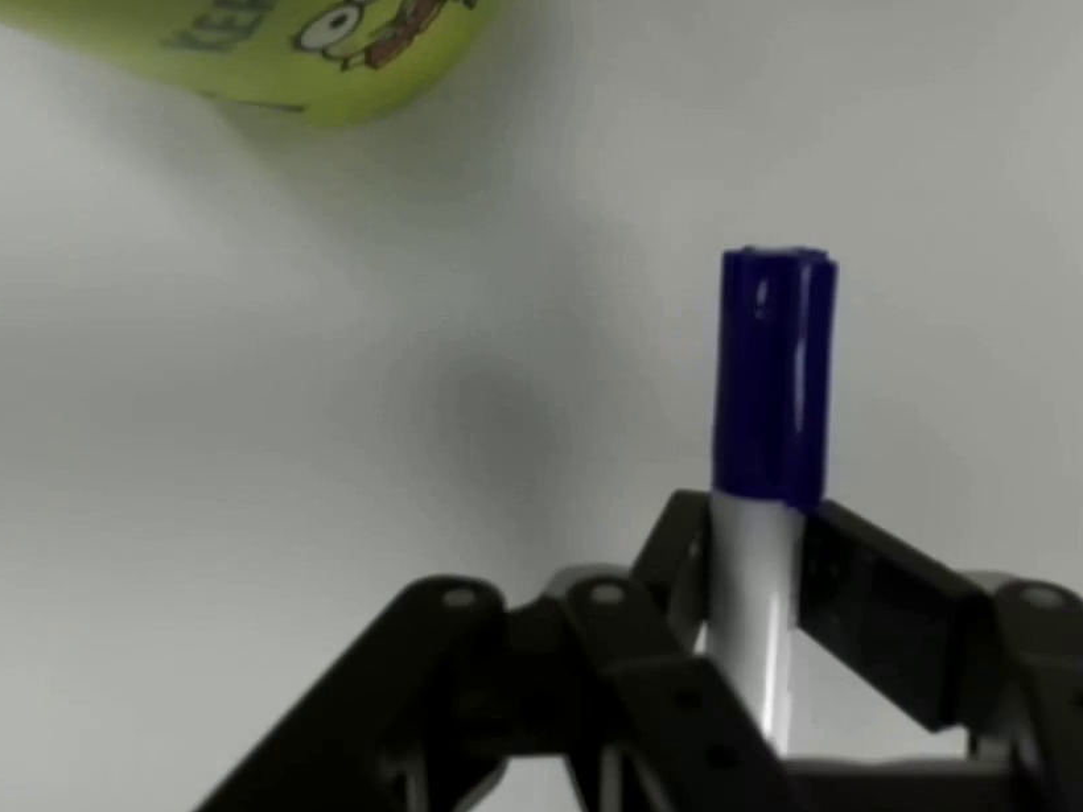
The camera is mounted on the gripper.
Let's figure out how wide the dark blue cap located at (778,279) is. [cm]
1.7
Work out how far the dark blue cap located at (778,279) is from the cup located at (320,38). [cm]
7.8
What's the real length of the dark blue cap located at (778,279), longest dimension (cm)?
3.9
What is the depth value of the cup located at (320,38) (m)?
0.146
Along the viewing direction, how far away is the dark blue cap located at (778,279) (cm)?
14.8
